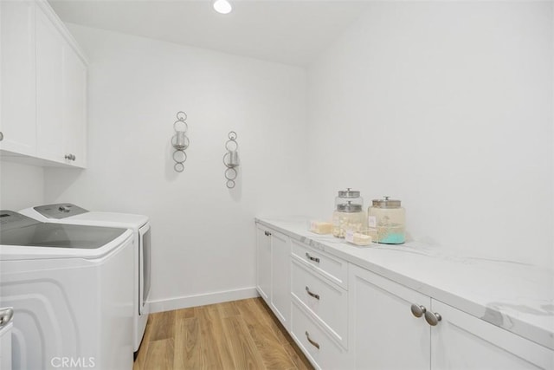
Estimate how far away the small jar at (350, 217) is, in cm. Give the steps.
Edge pixels: (344, 202), (344, 238)
Actual size ≈ 22.4 cm
Size in pixels = 238 − 202 = 36 px
Focal length ≈ 250 px
Distance from the camera = focal length × actual size / size in pixels = 250 × 22.4 / 36 = 155.6 cm
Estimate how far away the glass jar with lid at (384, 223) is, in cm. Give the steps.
Edge pixels: (386, 196), (386, 244)
Actual size ≈ 26.8 cm
Size in pixels = 244 − 196 = 48 px
Distance from the camera = focal length × actual size / size in pixels = 250 × 26.8 / 48 = 139.6 cm
